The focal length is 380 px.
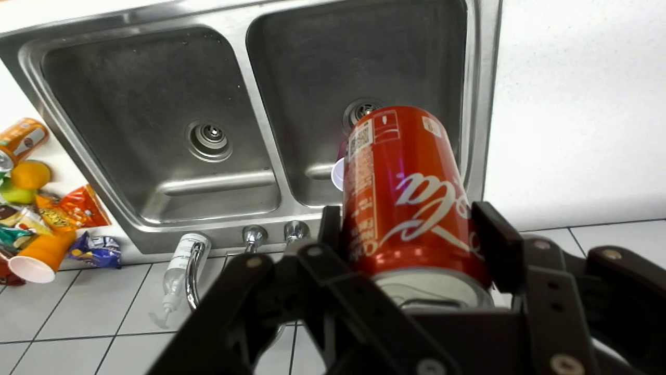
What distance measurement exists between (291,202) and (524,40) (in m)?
0.539

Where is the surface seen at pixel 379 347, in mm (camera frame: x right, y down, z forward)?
(9, 31, 75)

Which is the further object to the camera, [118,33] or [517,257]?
[118,33]

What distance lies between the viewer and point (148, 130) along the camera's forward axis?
34.81 inches

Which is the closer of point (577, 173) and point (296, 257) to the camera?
point (296, 257)

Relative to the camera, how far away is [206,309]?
3.79 inches

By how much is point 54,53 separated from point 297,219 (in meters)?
0.557

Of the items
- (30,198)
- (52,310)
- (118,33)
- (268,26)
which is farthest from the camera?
(52,310)

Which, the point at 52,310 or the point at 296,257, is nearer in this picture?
the point at 296,257

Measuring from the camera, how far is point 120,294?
0.914 meters

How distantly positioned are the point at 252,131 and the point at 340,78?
239mm

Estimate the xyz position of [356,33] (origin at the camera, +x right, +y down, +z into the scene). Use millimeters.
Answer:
(40, -290, 718)

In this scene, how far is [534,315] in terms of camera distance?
0.279 ft

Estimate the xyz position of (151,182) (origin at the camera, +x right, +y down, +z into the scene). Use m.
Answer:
(-0.463, -0.014, 0.961)

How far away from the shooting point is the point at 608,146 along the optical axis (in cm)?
71.5

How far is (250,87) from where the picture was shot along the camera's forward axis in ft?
2.180

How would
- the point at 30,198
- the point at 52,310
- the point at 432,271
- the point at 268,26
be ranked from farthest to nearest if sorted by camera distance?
the point at 52,310, the point at 30,198, the point at 268,26, the point at 432,271

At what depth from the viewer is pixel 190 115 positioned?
0.854 meters

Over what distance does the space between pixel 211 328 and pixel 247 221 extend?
2.657ft

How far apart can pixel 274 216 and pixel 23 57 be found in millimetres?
535

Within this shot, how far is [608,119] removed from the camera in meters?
0.675

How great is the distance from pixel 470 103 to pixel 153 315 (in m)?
0.768

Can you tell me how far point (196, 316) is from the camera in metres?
0.094
